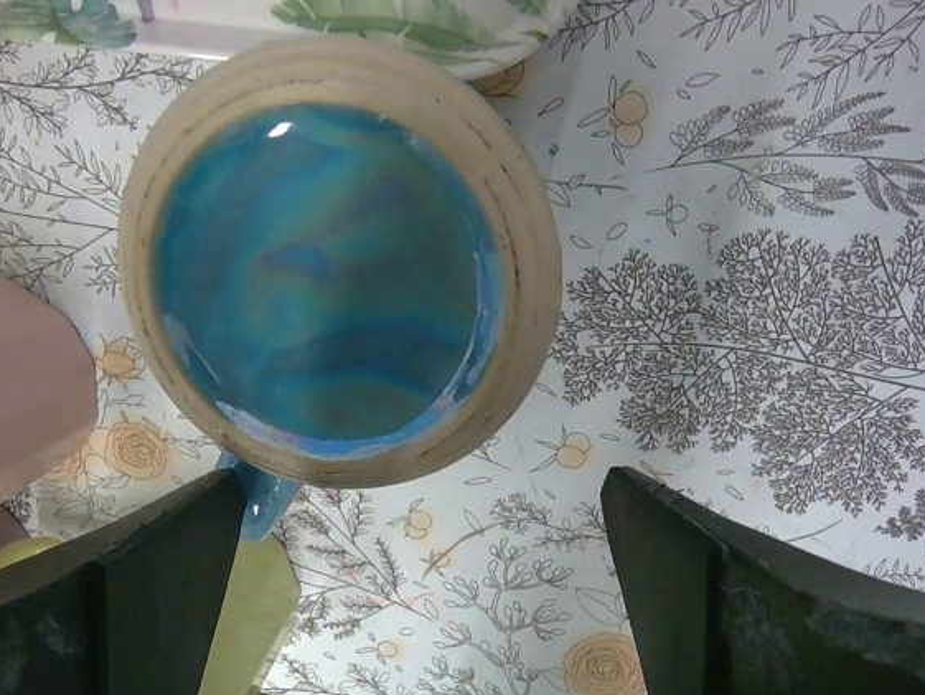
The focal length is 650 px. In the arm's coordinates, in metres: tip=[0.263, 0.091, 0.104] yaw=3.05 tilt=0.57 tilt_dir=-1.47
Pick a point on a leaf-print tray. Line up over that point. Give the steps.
Leaf-print tray: at (475, 37)
Where the gripper would land: (452, 377)
Error right in the picture ≈ 0.007 m
Error up in the picture ≈ 0.110 m
Picture right, in the arm's axes = (cos(yaw), sin(yaw)) = (cos(3.05), sin(3.05)) = (-0.996, 0.091)
Picture up, in the arm's axes = (-sin(yaw), cos(yaw)) = (-0.091, -0.996)
Move = error right * picture right + error up * picture up = 0.007 * (-0.996, 0.091) + 0.110 * (-0.091, -0.996) = (-0.017, -0.109) m
Target = tip + move = (0.263, 0.091) + (-0.017, -0.109) = (0.246, -0.018) m
Length of the move = sqrt((-0.017)^2 + (-0.109)^2) = 0.110 m
Lined up to begin with (within 0.02 m)? 0.110 >= 0.02, so no
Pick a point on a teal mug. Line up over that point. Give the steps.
Teal mug: at (340, 256)
Where the gripper would land: (452, 377)
Error right in the picture ≈ -0.010 m
Error up in the picture ≈ 0.053 m
Picture right, in the arm's axes = (cos(yaw), sin(yaw)) = (cos(3.05), sin(3.05)) = (-0.996, 0.091)
Picture up, in the arm's axes = (-sin(yaw), cos(yaw)) = (-0.091, -0.996)
Move = error right * picture right + error up * picture up = -0.010 * (-0.996, 0.091) + 0.053 * (-0.091, -0.996) = (0.005, -0.054) m
Target = tip + move = (0.263, 0.091) + (0.005, -0.054) = (0.268, 0.037) m
Length of the move = sqrt(0.005^2 + (-0.054)^2) = 0.054 m
Lined up to begin with (within 0.02 m)? 0.054 >= 0.02, so no
